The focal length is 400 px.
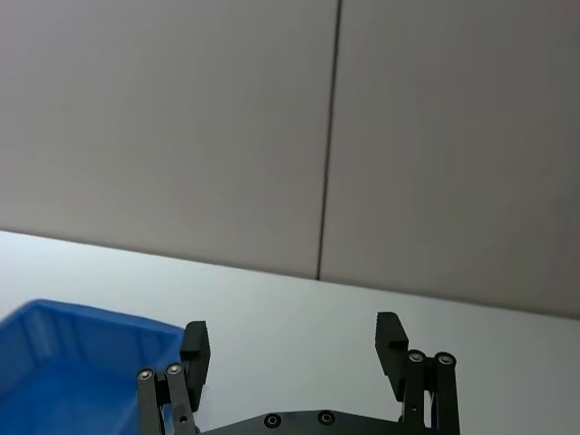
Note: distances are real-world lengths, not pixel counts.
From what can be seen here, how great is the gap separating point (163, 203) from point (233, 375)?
293 millimetres

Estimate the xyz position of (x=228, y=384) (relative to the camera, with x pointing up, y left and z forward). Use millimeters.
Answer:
(-171, 63, 403)

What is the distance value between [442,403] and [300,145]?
41.2 centimetres

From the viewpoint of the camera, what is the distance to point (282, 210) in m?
0.558

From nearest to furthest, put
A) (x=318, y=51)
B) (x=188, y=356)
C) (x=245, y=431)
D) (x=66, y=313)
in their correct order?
(x=245, y=431), (x=188, y=356), (x=66, y=313), (x=318, y=51)

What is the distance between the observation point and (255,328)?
19.00 inches

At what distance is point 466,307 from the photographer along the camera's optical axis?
0.528 meters

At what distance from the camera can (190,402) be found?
0.436ft

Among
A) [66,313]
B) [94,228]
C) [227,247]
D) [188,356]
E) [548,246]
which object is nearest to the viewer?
[188,356]

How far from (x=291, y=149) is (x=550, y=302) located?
0.389m

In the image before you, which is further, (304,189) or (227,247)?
(227,247)

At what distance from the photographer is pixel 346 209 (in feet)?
1.757

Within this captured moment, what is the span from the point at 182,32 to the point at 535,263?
521mm

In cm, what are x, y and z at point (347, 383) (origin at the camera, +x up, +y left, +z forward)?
(-17.2, -5.9, 41.2)

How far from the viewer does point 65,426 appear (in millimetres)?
346

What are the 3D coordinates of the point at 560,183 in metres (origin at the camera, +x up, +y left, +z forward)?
(0.038, -0.305, 0.459)

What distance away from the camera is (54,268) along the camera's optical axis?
579 mm

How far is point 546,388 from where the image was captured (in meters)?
0.410

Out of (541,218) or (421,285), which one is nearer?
(541,218)

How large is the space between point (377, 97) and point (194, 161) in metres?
0.258

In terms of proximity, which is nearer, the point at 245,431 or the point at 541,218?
the point at 245,431

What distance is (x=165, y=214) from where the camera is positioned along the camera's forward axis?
23.78 inches

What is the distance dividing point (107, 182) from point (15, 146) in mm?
160
